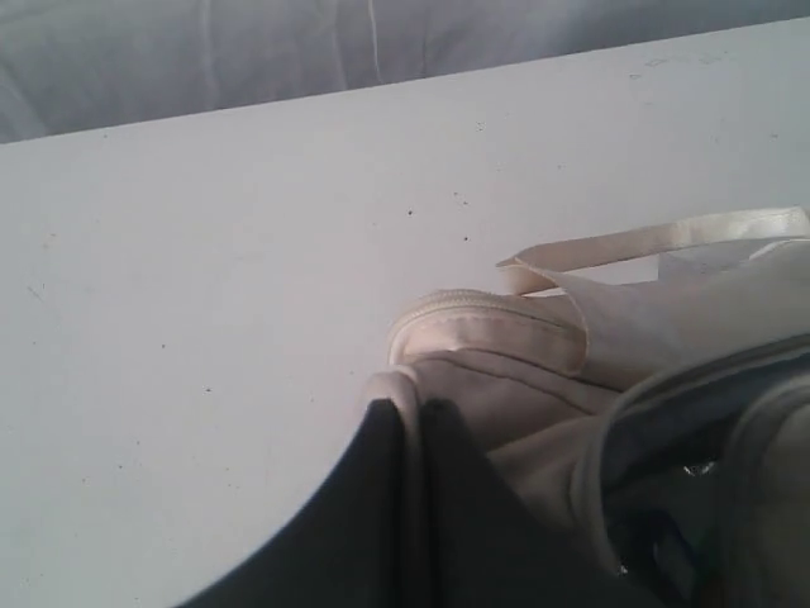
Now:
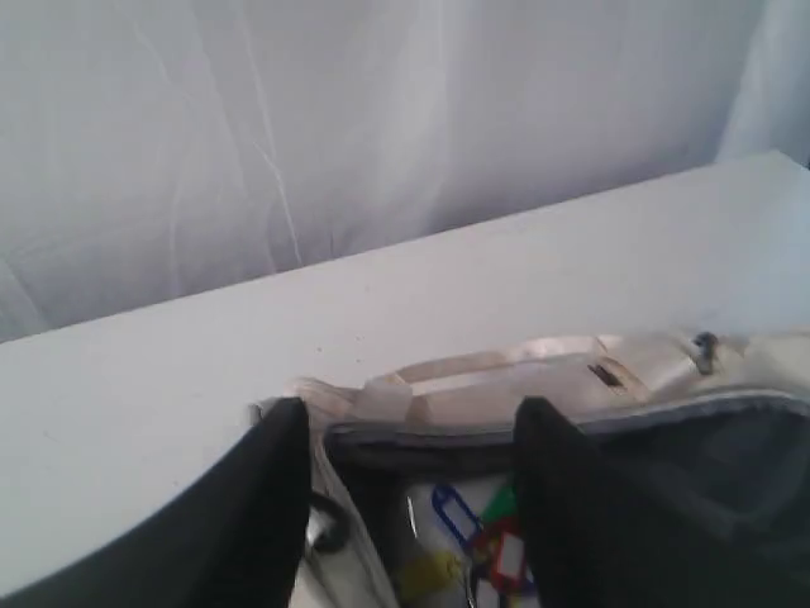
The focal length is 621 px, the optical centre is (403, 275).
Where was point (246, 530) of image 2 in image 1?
on the gripper
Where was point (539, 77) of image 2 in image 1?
out of view
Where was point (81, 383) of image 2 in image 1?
[82, 219]
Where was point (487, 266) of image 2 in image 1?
[650, 110]
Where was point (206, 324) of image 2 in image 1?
[252, 154]
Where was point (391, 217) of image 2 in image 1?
[512, 20]
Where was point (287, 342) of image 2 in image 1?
[364, 194]
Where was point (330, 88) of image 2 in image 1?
out of view
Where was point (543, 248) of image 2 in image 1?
[732, 91]
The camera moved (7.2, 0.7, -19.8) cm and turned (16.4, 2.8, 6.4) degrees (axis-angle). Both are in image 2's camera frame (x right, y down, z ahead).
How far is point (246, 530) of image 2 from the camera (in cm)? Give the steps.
Match in image 1: it moves with the camera, so can't triangulate
Estimated depth ≈ 9.1 cm
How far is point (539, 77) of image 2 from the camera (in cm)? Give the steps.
Match in image 1: out of view, so can't triangulate
Estimated depth ≈ 78.3 cm
